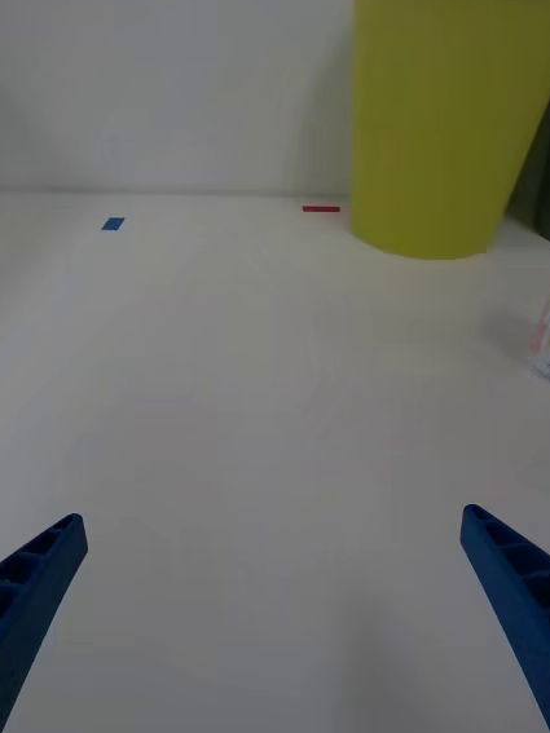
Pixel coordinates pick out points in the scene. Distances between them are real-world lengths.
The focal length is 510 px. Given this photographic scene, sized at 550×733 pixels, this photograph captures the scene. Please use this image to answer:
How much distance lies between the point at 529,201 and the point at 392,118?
11.56 inches

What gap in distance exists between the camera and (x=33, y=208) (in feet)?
2.025

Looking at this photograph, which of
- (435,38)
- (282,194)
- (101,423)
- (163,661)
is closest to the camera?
(163,661)

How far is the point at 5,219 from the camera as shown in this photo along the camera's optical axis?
0.592 meters

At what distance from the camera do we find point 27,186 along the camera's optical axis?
2.152ft

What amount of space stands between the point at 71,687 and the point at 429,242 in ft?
1.507

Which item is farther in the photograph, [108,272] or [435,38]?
[108,272]

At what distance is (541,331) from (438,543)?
0.187 meters

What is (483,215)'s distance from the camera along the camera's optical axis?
19.46 inches

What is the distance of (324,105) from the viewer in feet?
1.929

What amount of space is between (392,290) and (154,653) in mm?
356

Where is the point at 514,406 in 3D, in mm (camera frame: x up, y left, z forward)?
(-27, -163, 343)

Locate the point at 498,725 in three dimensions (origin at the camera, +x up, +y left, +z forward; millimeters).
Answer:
(-142, -88, 194)

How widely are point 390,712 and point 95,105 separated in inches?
25.50

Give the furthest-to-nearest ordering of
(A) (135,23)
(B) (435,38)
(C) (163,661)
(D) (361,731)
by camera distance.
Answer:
1. (A) (135,23)
2. (B) (435,38)
3. (C) (163,661)
4. (D) (361,731)

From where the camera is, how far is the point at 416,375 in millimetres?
370

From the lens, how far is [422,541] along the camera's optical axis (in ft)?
0.854

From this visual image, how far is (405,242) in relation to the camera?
0.512m

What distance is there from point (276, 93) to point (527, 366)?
0.416 metres

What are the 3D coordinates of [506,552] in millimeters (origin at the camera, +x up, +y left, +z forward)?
(-45, -56, 122)

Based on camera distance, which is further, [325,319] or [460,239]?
[460,239]

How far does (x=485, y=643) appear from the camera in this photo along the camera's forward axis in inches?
8.64

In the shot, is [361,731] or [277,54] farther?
[277,54]
